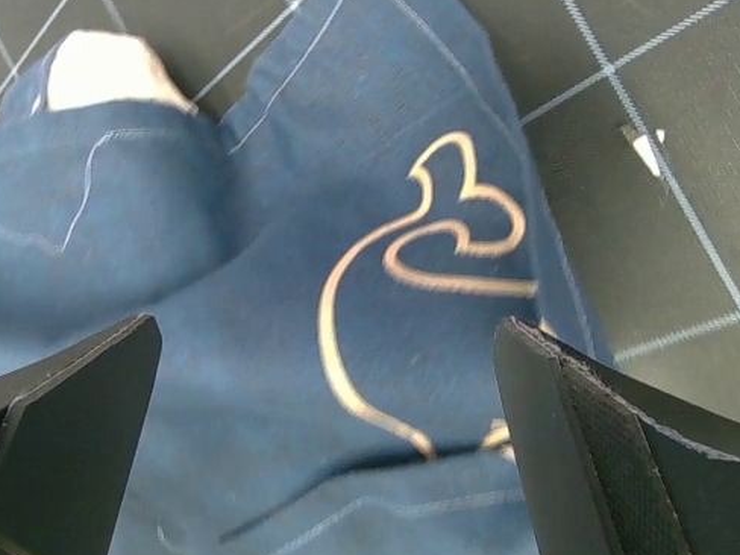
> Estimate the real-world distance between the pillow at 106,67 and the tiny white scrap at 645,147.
Around 245 mm
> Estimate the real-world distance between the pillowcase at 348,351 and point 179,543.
Around 164 mm
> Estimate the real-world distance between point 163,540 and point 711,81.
Around 324 mm
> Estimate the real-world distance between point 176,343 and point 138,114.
Around 114 mm
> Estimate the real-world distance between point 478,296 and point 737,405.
Around 123 mm
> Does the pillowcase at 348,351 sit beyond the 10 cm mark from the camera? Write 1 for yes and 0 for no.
1
